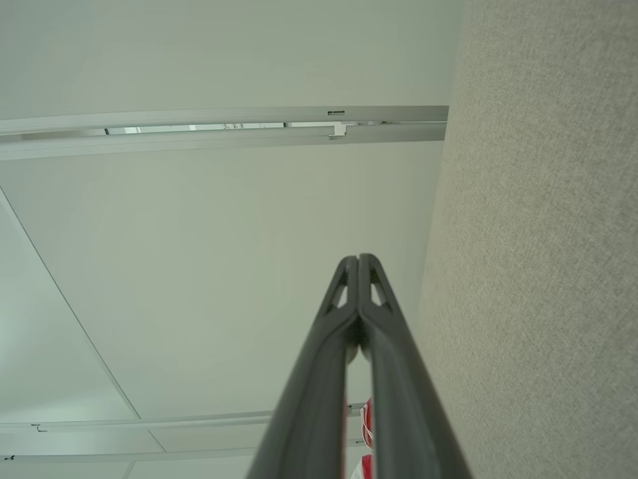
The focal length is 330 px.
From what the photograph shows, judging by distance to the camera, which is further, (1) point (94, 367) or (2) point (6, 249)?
(1) point (94, 367)

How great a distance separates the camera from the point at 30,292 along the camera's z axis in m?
0.839

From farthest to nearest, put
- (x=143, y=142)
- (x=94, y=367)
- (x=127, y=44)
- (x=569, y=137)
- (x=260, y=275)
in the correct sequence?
(x=94, y=367) > (x=260, y=275) > (x=143, y=142) > (x=127, y=44) > (x=569, y=137)

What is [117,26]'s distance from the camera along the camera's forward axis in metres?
0.584

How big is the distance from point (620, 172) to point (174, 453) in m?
1.560

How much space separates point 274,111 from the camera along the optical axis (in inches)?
25.96

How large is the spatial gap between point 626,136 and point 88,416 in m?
1.472

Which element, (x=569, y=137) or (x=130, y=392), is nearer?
(x=569, y=137)

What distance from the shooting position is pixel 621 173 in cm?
12.6

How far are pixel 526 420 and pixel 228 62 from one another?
2.272 ft

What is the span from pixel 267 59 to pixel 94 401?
1.142 meters

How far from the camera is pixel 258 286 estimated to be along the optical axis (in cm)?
85.7

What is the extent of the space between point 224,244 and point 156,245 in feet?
0.503

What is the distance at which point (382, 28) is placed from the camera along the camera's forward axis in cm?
57.2

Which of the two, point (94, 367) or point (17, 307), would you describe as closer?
point (17, 307)

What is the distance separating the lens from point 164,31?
1.933 ft

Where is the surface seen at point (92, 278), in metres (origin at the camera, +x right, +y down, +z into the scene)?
(-0.539, 0.093, 0.822)

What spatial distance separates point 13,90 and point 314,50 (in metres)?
0.585

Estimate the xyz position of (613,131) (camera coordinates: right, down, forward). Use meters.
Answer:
(0.129, -0.047, 0.129)

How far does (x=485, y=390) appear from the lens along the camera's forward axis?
9.88 inches

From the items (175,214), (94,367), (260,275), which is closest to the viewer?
(175,214)

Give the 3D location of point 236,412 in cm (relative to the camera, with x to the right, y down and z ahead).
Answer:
(-27.7, 58.5, 112.8)

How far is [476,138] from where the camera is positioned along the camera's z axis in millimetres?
266
